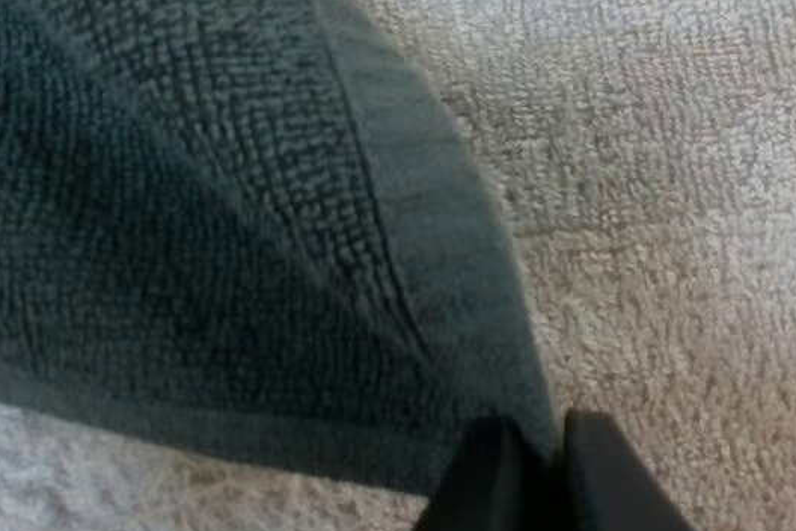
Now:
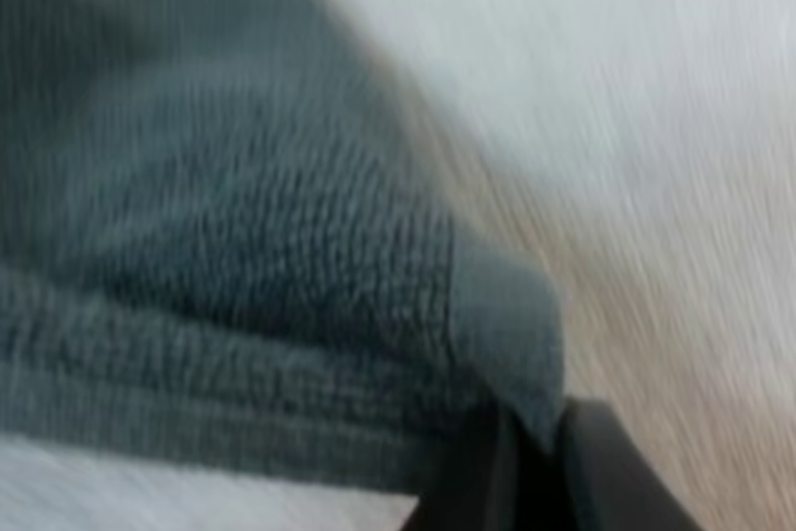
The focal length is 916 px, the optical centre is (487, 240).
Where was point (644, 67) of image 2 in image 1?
out of view
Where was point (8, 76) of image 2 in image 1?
out of view
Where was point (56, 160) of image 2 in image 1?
out of view
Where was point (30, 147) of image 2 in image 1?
out of view
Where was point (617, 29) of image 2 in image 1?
out of view
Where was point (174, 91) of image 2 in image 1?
out of view
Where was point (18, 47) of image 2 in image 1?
out of view
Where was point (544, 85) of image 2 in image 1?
out of view
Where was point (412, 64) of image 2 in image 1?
out of view
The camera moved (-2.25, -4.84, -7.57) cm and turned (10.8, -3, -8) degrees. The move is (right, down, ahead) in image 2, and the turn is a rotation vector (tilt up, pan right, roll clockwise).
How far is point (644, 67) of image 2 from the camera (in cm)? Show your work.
Match in image 1: out of view, so can't triangulate
Depth ≈ 28.7 cm
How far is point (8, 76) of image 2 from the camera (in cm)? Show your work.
Match in image 1: out of view, so can't triangulate
Depth ≈ 19.7 cm
